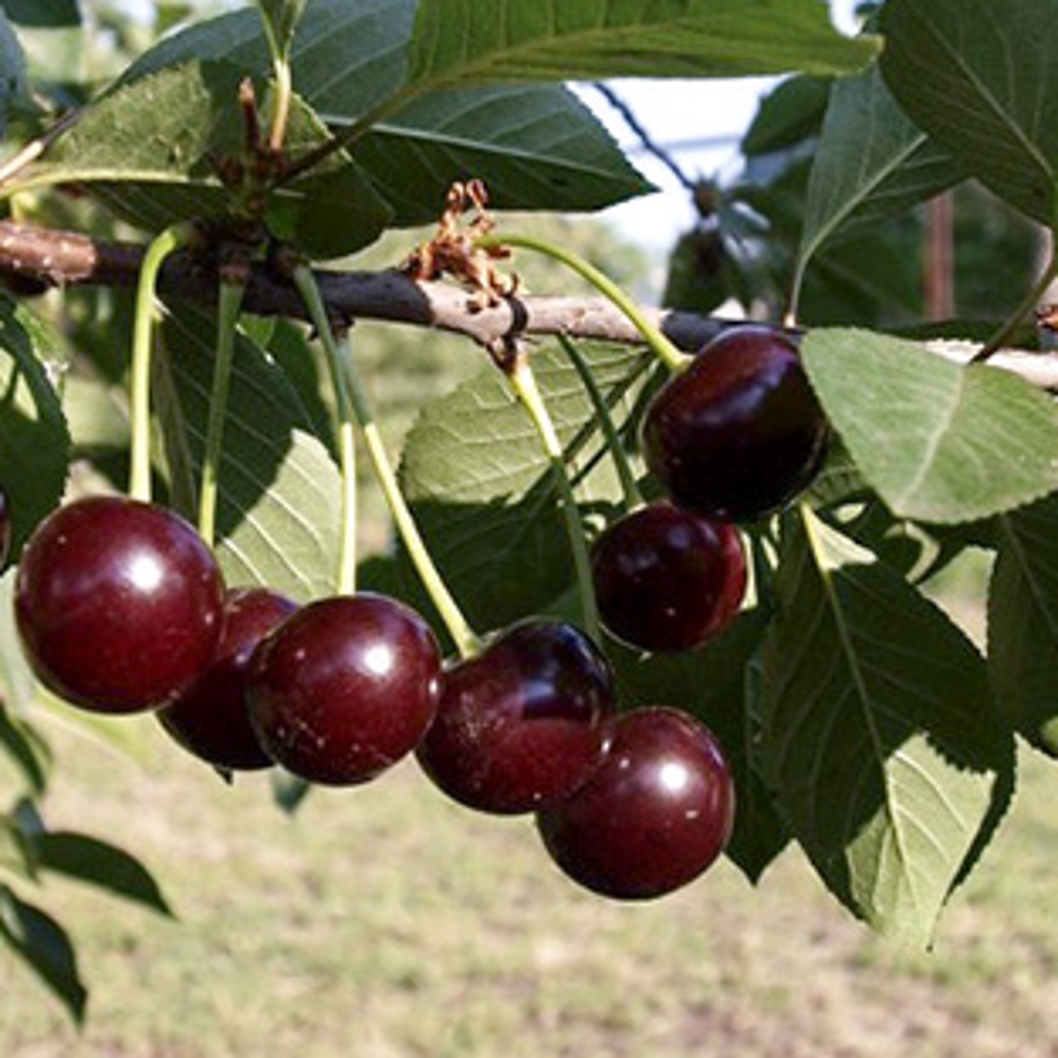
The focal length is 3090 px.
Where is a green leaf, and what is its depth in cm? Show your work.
Position in the image: (437, 123)
Edge pixels: (194, 28), (647, 190)
Size in pixels = sqrt((647 - 194)^2 + (190 - 28)^2) = 481 px
True size: about 5.6 cm
Distance from the camera = focal length * true size / size in pixels = 3090 * 5.6 / 481 = 36.0 cm
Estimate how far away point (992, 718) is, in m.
0.350
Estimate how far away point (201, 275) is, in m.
0.341
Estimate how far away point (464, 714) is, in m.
0.308
